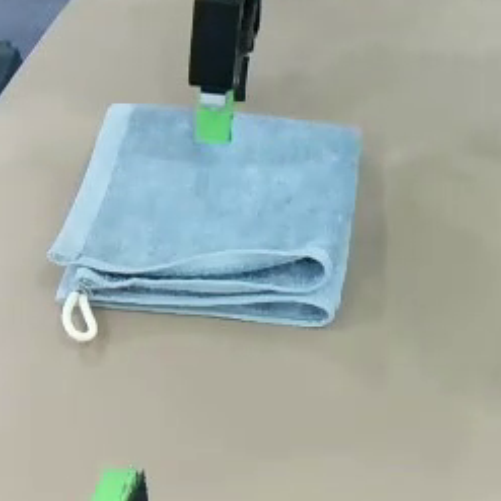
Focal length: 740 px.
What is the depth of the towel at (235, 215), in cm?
50.1
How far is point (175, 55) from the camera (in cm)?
60.5
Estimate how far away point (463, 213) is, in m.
0.509
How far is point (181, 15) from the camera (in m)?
0.653
